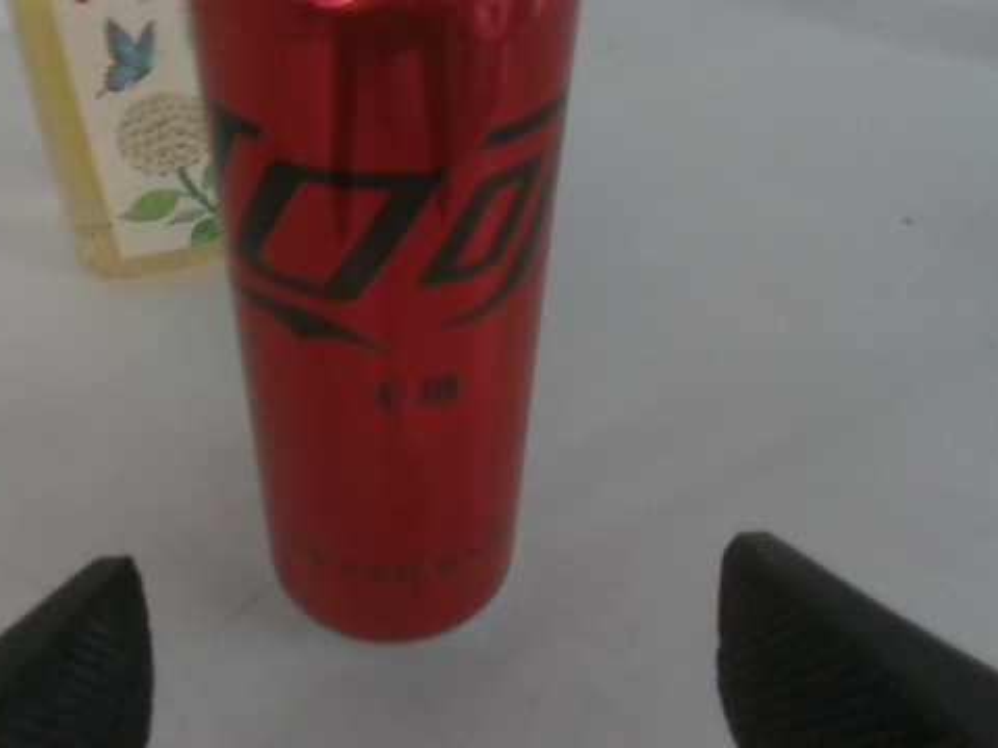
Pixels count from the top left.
Relative to where the gripper currently aims, the yellow bottle at pixel (132, 136) lies 0.09 metres left and 0.04 metres up.
Relative to where the gripper currently aims, the can at pixel (381, 312) lies 0.01 metres left and 0.03 metres up.
Only counting the approach direction, the can at pixel (381, 312) is forward of the fingertip plane by 0.04 metres.
